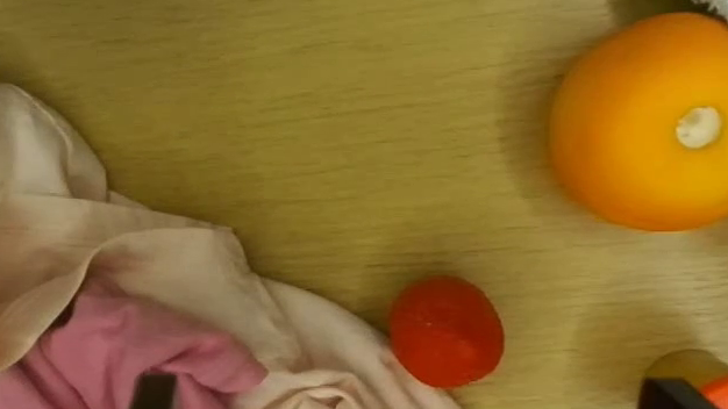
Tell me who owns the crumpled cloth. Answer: I can't tell from the photo who owns the cloth.
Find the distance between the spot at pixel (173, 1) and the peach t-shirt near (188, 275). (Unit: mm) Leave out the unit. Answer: 110
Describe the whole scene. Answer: A wooden surface holds a large round orange object with a pale spot at the upper right and a smaller red rounded object near the lower middle. Crumpled peach and pink fabric lies at the lower left. Dark gripper tips show at the bottom edge, and other items are partly visible at the right corners.
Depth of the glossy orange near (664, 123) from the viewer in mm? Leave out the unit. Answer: 305
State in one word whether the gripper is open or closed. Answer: Open
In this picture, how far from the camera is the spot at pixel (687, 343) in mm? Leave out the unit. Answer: 375
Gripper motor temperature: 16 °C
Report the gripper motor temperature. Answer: The gripper motor temperature is 16 °C.
